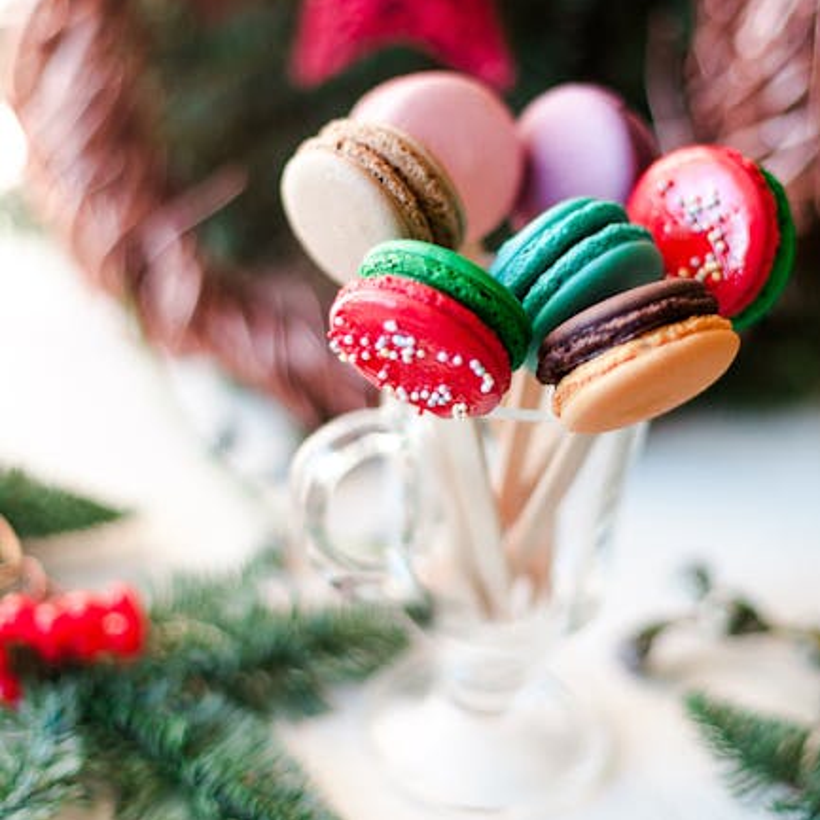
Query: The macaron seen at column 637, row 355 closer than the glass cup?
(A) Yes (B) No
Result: A
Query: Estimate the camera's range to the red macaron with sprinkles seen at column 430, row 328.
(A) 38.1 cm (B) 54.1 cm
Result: B
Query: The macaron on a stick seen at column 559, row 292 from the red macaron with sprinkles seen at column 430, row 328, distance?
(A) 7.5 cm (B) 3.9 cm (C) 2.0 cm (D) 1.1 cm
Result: B
